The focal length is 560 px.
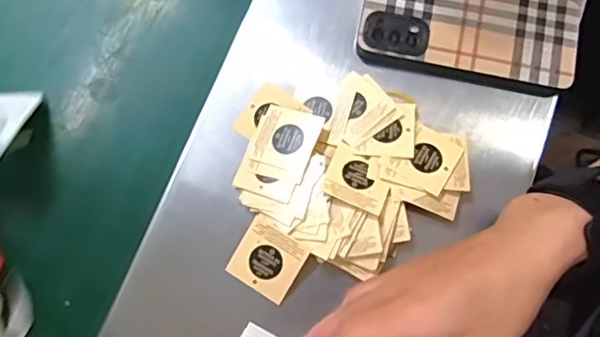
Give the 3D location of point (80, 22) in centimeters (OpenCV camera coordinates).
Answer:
(-18.6, -12.3, 47.7)

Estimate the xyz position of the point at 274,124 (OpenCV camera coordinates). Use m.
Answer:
(-0.018, -0.032, 0.404)

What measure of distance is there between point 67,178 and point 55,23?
0.153 metres

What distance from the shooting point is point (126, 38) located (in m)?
0.452

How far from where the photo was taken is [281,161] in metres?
0.392

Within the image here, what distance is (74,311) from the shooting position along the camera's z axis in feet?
1.316

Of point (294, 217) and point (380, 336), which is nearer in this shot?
point (380, 336)

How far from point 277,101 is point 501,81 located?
16.4 cm

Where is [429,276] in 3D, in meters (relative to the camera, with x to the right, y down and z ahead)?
(0.070, 0.058, 0.306)

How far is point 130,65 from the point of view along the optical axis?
44.3 cm

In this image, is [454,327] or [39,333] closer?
[454,327]

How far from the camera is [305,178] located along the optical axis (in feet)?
1.263

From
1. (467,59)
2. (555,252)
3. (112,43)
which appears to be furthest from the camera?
(112,43)

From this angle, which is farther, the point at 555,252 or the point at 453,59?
the point at 453,59

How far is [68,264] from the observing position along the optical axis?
0.405m

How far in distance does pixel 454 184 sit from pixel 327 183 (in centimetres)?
8.8

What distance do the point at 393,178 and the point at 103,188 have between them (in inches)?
8.38

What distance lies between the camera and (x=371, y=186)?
0.386 metres

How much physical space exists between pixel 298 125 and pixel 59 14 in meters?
0.246

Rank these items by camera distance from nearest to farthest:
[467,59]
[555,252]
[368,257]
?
[555,252] < [368,257] < [467,59]

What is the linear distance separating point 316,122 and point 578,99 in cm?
26.3

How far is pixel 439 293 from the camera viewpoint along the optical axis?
0.299 meters

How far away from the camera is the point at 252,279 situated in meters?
0.382
